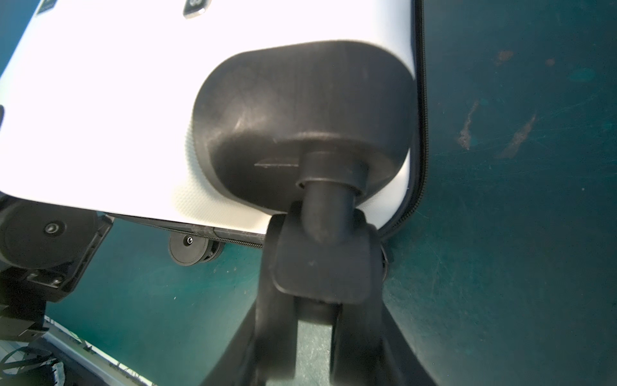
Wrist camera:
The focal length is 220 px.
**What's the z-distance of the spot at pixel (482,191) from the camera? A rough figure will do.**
approximately 22 cm

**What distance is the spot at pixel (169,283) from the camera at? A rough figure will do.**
approximately 32 cm

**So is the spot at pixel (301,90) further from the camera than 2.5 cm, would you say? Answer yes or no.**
yes

